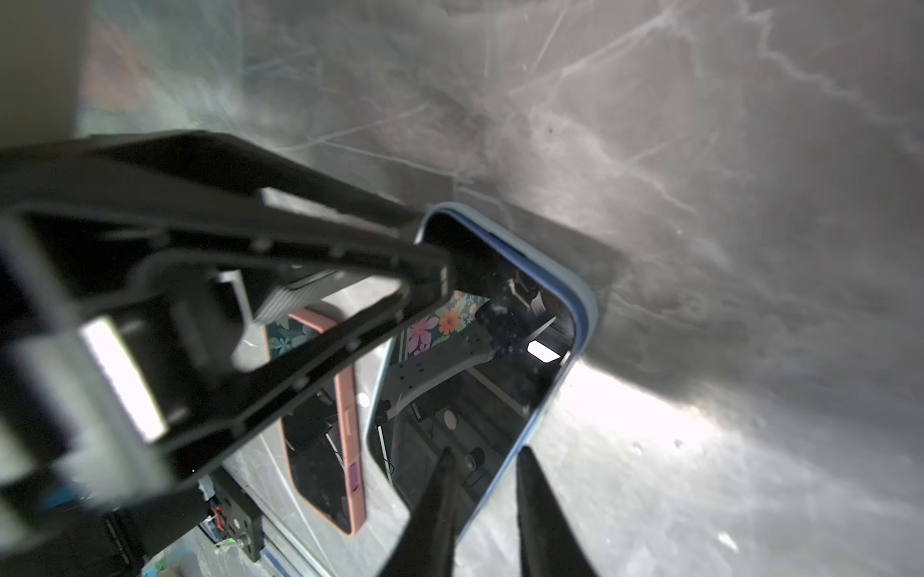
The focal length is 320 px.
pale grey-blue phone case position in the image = (587, 304)
